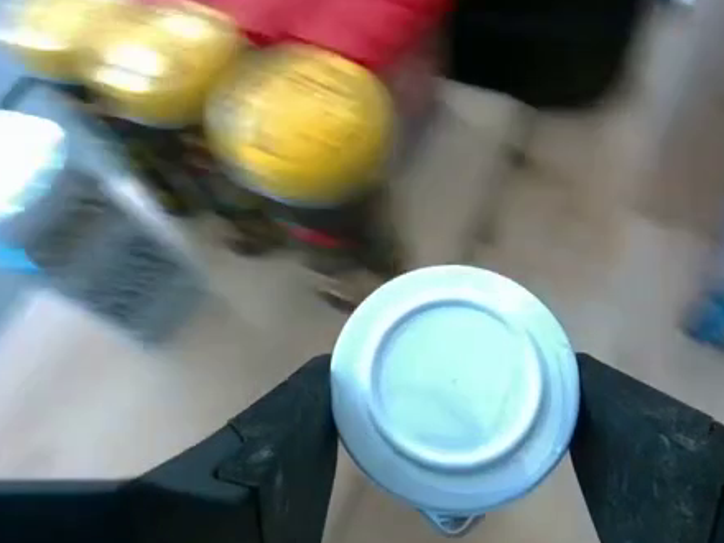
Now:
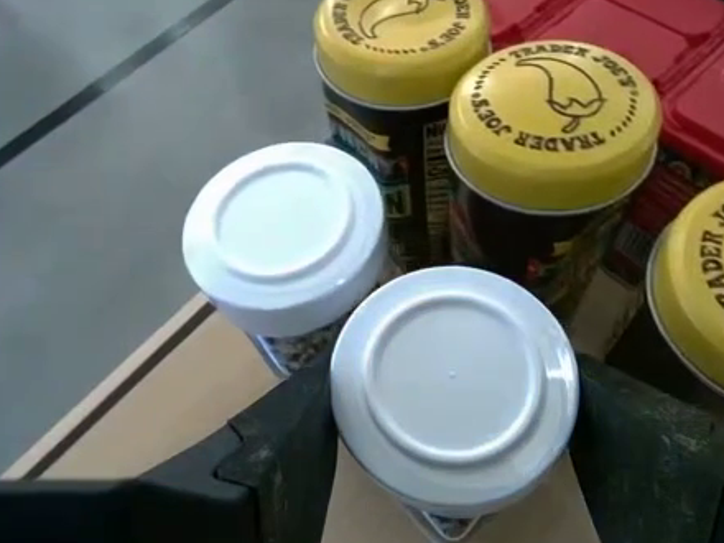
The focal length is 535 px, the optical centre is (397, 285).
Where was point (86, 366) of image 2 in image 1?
hidden
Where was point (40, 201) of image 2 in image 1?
out of view
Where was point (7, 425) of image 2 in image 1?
out of view
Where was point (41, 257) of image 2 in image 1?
out of view
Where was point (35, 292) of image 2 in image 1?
out of view
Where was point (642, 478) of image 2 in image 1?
on the gripper
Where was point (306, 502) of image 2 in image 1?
on the gripper
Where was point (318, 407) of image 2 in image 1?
on the gripper
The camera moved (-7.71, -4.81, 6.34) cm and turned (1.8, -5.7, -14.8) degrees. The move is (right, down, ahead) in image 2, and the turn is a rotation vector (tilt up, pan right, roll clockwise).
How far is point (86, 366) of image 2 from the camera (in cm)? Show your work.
Same point in image 1: hidden, so can't triangulate
Depth ~ 120.6 cm
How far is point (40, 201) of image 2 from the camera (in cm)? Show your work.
Same point in image 1: out of view, so can't triangulate
Depth ~ 148.5 cm
